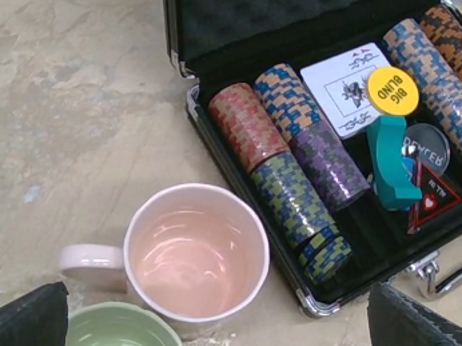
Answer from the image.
Input: To centre the handle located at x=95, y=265, which direction would be productive to pan, left or right?
Output: left
Input: In a horizontally flipped copy of this photo, which side of the handle would the pink cup be on: left or right?
Output: left
